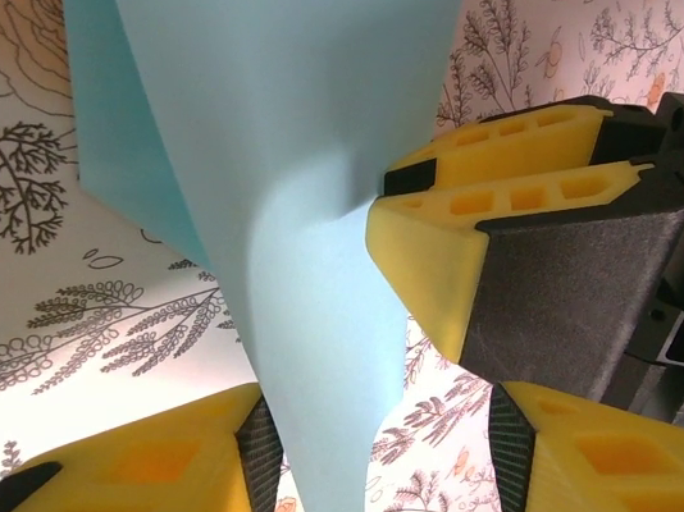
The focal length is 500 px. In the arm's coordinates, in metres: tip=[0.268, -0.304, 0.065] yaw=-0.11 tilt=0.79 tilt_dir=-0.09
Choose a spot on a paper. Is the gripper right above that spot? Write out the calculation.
Paper: pixel (283, 106)
Where the gripper would land: (254, 309)
Offset right in the image: about 0.015 m
Offset up in the image: about 0.047 m
Image right, in the arm's axes = (cos(yaw), sin(yaw)) = (cos(-0.11), sin(-0.11)) = (0.994, -0.110)
Image up, in the arm's axes = (-sin(yaw), cos(yaw)) = (0.110, 0.994)
Move = offset right * image right + offset up * image up = 0.015 * (0.994, -0.110) + 0.047 * (0.110, 0.994) = (0.020, 0.045) m
New position = tip + move = (0.268, -0.304) + (0.020, 0.045) = (0.288, -0.259) m
Distance to move = sqrt(0.020^2 + 0.045^2) = 0.049 m
Lined up (within 0.02 m)? 0.049 >= 0.02, so no
